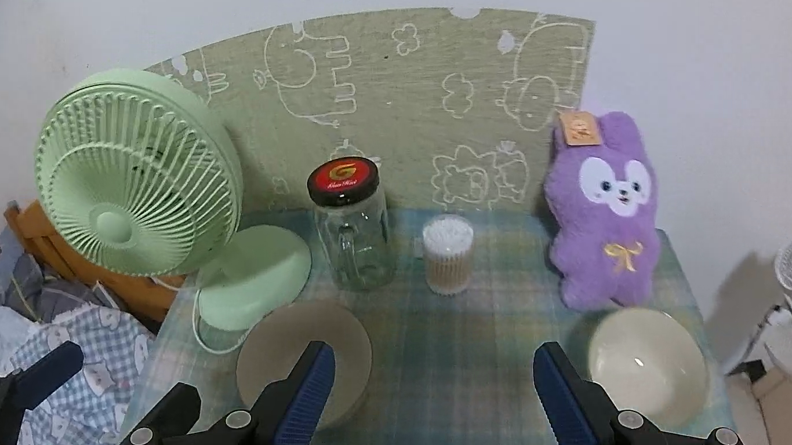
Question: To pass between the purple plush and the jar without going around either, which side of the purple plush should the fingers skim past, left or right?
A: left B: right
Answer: A

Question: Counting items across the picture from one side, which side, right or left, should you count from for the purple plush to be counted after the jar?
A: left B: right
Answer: A

